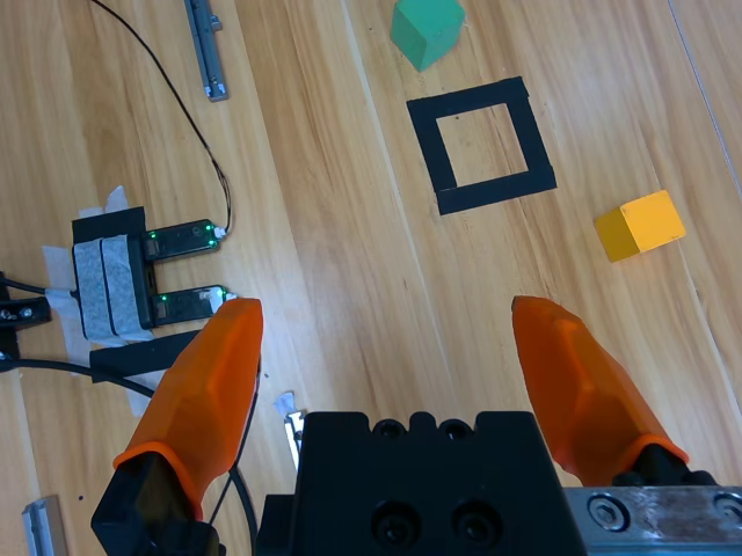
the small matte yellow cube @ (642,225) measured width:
38 mm
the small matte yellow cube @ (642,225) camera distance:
336 mm
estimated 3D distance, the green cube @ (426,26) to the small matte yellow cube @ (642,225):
222 mm
